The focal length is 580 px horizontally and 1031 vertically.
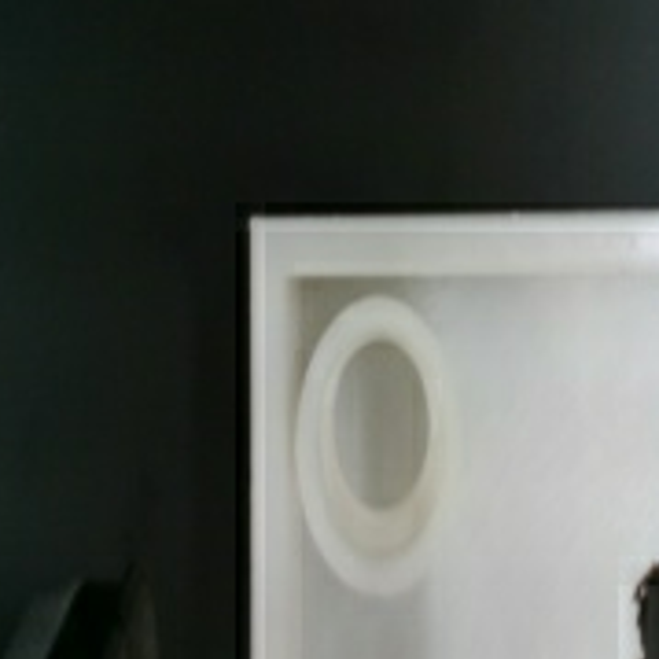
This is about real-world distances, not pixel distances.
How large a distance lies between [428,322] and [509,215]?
24 millimetres

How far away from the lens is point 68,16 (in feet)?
0.482

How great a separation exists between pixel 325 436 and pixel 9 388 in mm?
80

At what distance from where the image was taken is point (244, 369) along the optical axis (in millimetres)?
145

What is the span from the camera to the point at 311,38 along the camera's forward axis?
141 millimetres

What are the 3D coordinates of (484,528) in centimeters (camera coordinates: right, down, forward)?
(3.8, 2.7, 14.1)

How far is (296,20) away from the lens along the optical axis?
14.2 centimetres

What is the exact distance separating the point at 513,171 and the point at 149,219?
0.089 meters

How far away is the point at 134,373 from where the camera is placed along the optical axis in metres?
0.148

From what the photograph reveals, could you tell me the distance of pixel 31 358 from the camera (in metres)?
0.150

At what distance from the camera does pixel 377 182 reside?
0.141 meters

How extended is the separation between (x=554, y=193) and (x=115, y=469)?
0.114 metres

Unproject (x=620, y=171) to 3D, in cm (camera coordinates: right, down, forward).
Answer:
(6.9, -2.1, 13.5)

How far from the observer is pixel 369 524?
0.454 ft

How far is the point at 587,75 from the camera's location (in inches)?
5.34

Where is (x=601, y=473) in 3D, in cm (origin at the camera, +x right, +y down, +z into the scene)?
(6.6, 1.9, 13.8)

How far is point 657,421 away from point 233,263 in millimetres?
104

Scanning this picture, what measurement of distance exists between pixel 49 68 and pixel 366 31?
0.257 feet
